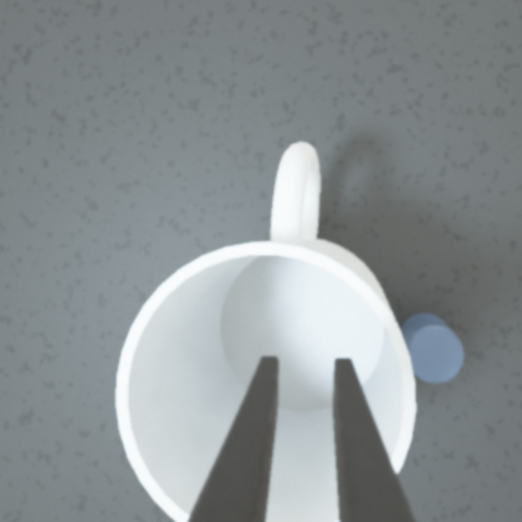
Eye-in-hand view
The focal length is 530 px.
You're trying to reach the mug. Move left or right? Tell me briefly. The mug lies to the gripper's left.
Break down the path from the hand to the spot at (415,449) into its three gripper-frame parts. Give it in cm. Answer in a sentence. To touch the spot at (415,449), the robot must shift its gripper 4.9 cm right, 9.7 cm down and 10.9 cm forward.
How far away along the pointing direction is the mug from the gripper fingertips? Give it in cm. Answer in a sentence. The along-axis distance from the fingertips to the mug works out to 12.4 cm.
